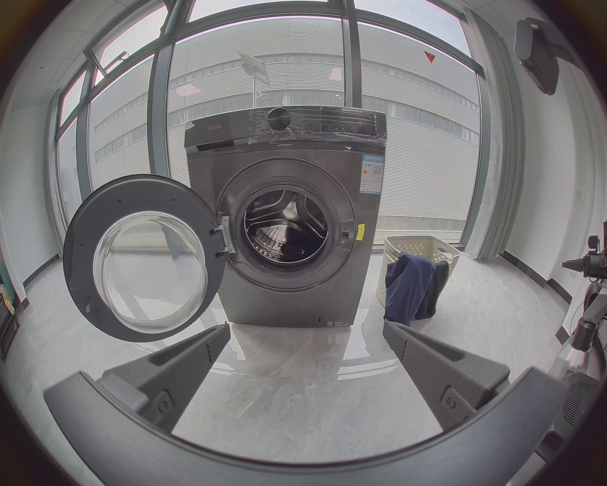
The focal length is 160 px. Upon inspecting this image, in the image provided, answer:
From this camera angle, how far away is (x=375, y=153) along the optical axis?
15.52 inches

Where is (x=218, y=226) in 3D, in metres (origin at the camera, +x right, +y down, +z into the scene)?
(-0.255, -0.050, 0.465)

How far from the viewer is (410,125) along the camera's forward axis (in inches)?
38.35

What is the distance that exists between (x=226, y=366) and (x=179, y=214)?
0.579 metres

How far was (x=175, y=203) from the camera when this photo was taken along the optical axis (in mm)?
334

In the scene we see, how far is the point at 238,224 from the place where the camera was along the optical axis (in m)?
0.491

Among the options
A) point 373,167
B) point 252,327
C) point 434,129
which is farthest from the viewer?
point 434,129

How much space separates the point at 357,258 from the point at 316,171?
308 millimetres

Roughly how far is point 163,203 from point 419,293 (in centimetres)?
88.5

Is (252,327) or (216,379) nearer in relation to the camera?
(216,379)

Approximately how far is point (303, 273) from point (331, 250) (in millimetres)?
127

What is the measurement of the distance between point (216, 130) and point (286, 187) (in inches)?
10.09

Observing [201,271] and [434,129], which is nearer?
[201,271]

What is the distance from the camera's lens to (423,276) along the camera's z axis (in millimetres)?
550

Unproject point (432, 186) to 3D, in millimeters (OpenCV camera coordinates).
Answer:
(1155, -496, 1182)

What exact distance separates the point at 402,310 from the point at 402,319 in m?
0.045

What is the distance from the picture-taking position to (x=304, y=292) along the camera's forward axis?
0.599 metres

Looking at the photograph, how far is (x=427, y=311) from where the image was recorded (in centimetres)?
65.3

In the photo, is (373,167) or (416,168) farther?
(416,168)

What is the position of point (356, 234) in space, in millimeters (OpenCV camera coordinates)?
(167, -26, 497)

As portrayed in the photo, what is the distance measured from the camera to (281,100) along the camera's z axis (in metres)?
0.887

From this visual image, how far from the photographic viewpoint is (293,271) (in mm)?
576

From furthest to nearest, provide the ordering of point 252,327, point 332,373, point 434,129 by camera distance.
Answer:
point 434,129, point 252,327, point 332,373
